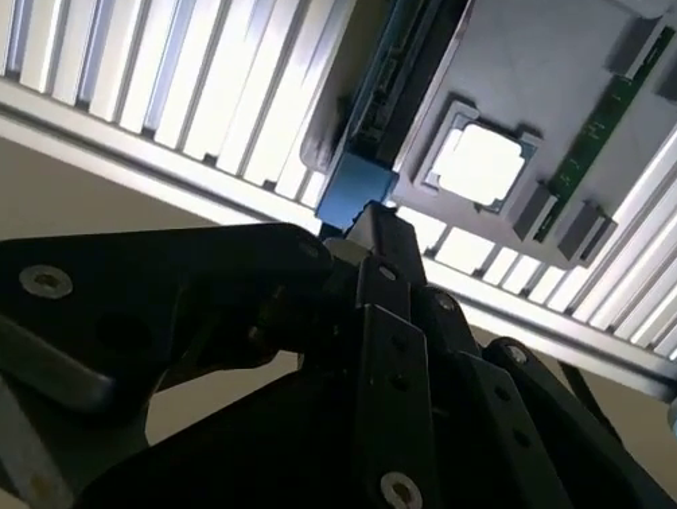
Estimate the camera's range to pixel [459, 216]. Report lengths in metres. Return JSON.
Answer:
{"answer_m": 0.344}
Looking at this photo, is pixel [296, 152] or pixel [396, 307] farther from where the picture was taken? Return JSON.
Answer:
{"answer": "pixel [296, 152]"}
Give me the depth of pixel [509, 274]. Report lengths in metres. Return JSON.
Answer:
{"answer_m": 0.374}
